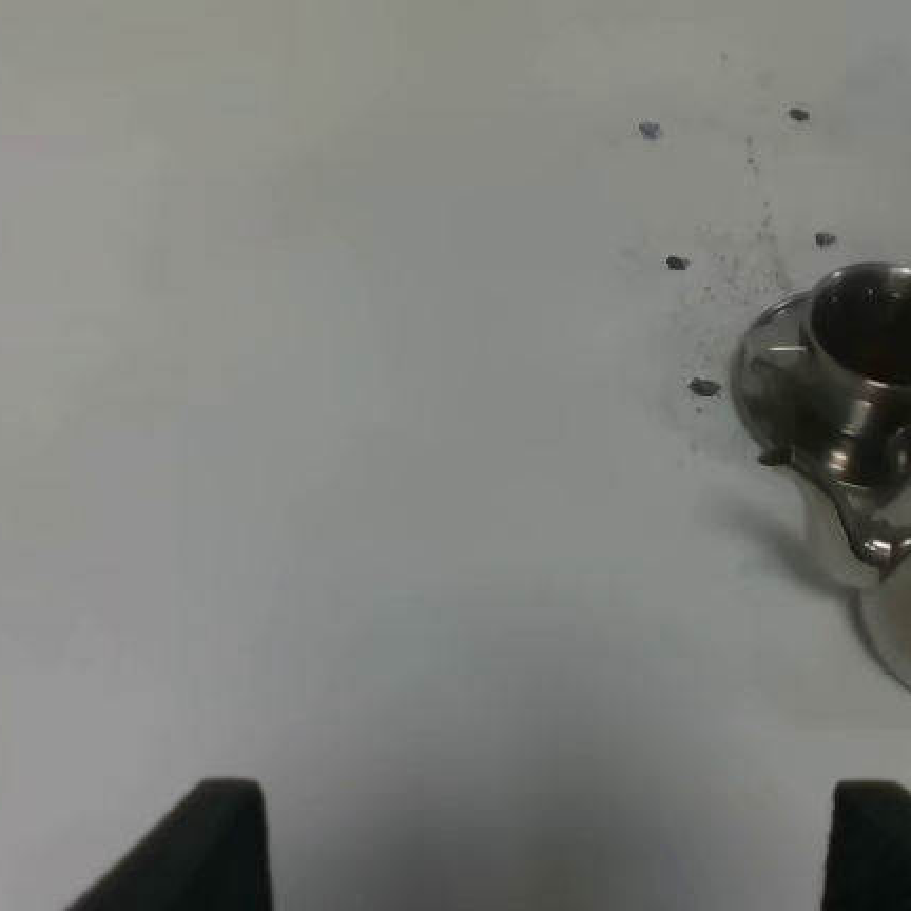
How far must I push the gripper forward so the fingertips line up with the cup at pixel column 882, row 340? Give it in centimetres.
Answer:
33.2 cm.
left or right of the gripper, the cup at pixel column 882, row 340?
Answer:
Right.
